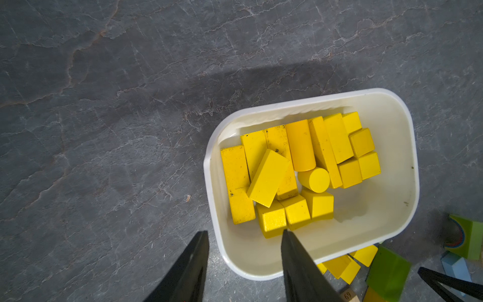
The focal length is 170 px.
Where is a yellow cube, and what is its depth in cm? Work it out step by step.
Pixel: (349, 169)
Opposite edges: (347, 160), (352, 185)
Apparent size = sqrt((352 - 347)**2 + (185 - 160)**2) = 25 px
True size ~ 3.3 cm
Distance from the camera = focal length * true size / apparent size = 170 * 3.3 / 25 = 22.4 cm
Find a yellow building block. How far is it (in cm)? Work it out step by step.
Pixel: (267, 179)
Opposite edges: (256, 172), (280, 183)
Apparent size = sqrt((280 - 256)**2 + (183 - 172)**2) = 26 px
True size ~ 3.2 cm
Distance from the camera = focal length * true size / apparent size = 170 * 3.2 / 26 = 20.9 cm
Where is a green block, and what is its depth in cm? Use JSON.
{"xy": [390, 267], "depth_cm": 24.8}
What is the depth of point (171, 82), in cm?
21.1
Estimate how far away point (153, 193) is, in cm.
21.0
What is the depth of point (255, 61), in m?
0.23
